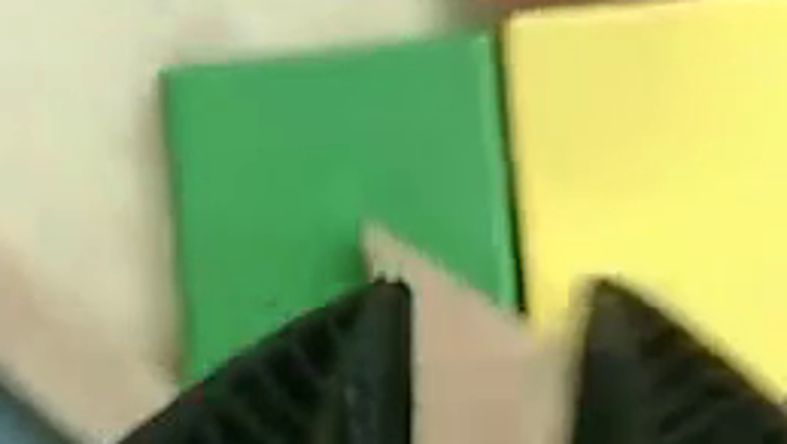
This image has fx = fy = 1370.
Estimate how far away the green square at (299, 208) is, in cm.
14.1
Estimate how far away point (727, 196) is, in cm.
14.4
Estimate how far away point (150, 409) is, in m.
0.144
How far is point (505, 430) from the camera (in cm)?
14.3
